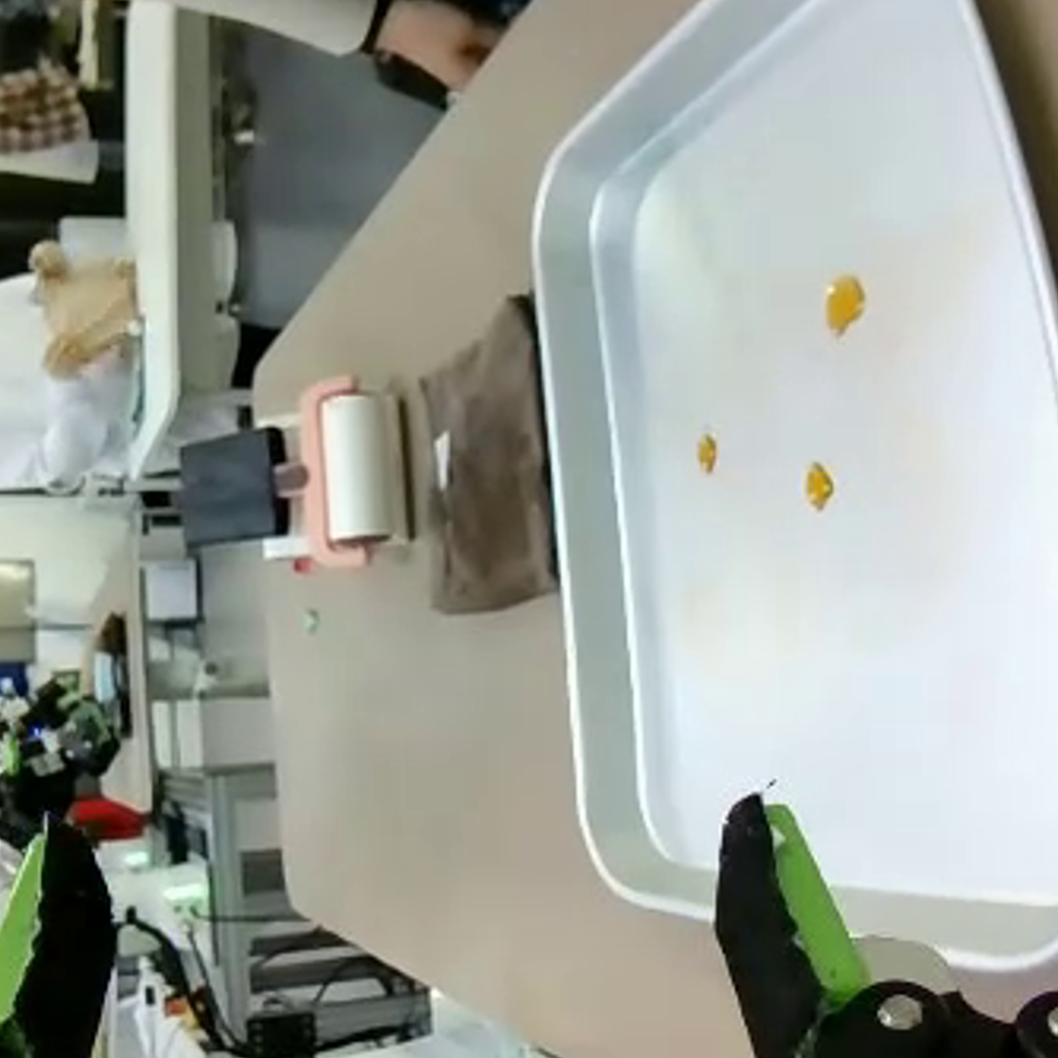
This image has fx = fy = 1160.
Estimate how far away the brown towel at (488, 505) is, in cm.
69.2
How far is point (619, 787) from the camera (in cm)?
51.7
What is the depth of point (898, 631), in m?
0.36
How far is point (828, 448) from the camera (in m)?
0.40
